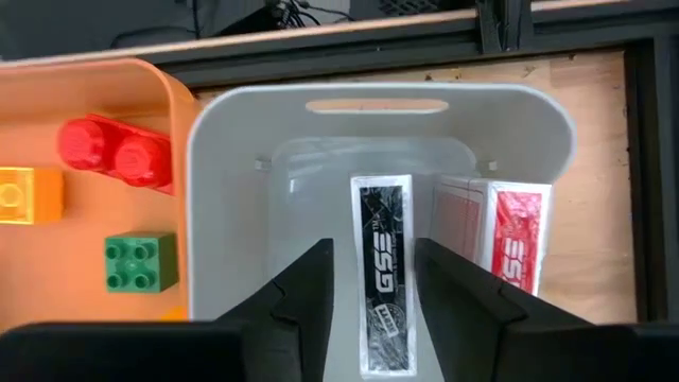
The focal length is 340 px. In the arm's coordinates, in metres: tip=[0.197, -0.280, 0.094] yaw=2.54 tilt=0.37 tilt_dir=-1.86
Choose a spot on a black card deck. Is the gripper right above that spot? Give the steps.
Black card deck: at (383, 270)
Spot straight below the gripper: (374, 250)
Error right in the picture ≈ 0.003 m
Error up in the picture ≈ -0.005 m
Picture right, in the arm's axes = (cos(yaw), sin(yaw)) = (cos(2.54), sin(2.54)) = (-0.824, 0.566)
Picture up, in the arm's axes = (-sin(yaw), cos(yaw)) = (-0.566, -0.824)
Move = error right × picture right + error up × picture up = 0.003 × (-0.824, 0.566) + (-0.005) × (-0.566, -0.824) = (0.000, 0.006) m
Target = tip + move = (0.197, -0.280) + (0.000, 0.006) = (0.197, -0.274) m
Length of the move = √(0.000² + 0.006²) = 0.006 m
Lined up (within 0.02 m)? 0.006 < 0.02, so yes
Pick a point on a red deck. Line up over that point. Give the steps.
Red deck: at (514, 239)
Spot straight below the gripper: (374, 250)
Error right in the picture ≈ 0.044 m
Error up in the picture ≈ 0.003 m
Picture right, in the arm's axes = (cos(yaw), sin(yaw)) = (cos(2.54), sin(2.54)) = (-0.824, 0.566)
Picture up, in the arm's axes = (-sin(yaw), cos(yaw)) = (-0.566, -0.824)
Move = error right × picture right + error up × picture up = 0.044 × (-0.824, 0.566) + 0.003 × (-0.566, -0.824) = (-0.038, 0.022) m
Target = tip + move = (0.197, -0.280) + (-0.038, 0.022) = (0.159, -0.258) m
Length of the move = √((-0.038)² + 0.022²) = 0.044 m
Lined up already (within 0.02 m)? 0.044 ≥ 0.02, so no
